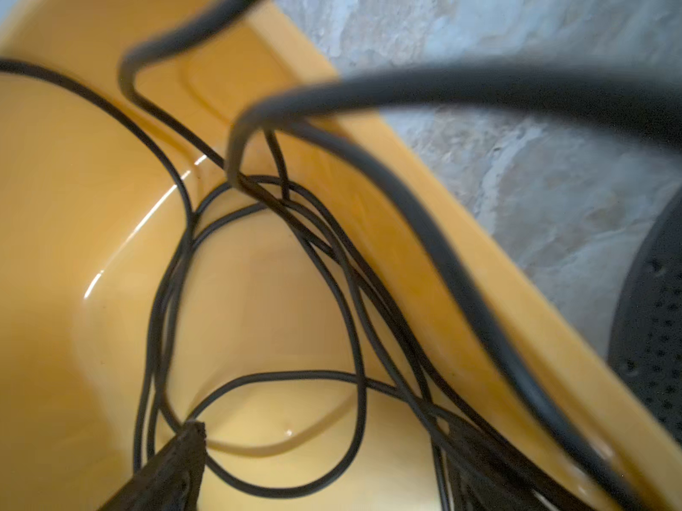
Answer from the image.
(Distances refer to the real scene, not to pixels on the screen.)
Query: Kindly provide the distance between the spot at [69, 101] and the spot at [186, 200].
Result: 45mm
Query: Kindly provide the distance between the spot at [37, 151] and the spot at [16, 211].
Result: 24mm
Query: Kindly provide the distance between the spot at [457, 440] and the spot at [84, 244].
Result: 163mm
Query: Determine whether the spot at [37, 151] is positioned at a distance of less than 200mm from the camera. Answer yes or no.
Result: yes
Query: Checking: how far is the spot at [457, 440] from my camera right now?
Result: 79mm
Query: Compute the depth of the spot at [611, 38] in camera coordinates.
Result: 108mm
